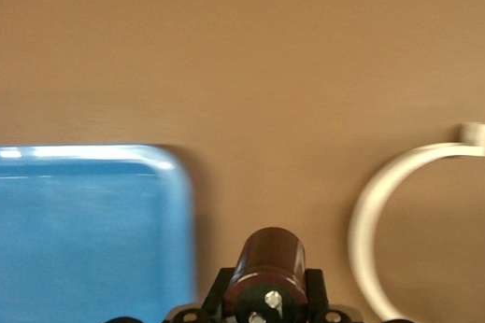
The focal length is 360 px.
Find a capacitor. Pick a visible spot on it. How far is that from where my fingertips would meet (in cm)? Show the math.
Where the fingertips would meet: pixel (269, 303), depth ≈ 16.4 cm
Capacitor: pixel (265, 285), depth ≈ 12.2 cm
Ahead = object depth − fingertip depth = 12.2 − 16.4 = -4.2 cm
Right of the fingertips ≈ 0.1 cm
Down from the fingertips ≈ -2.2 cm
Straight-line distance = √(ahead² + right² + down²) = √((-4.2)² + 0.1² + (-2.2)²) = 4.7 cm
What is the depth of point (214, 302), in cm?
13.0
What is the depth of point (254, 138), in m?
0.285
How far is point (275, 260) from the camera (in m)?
0.131
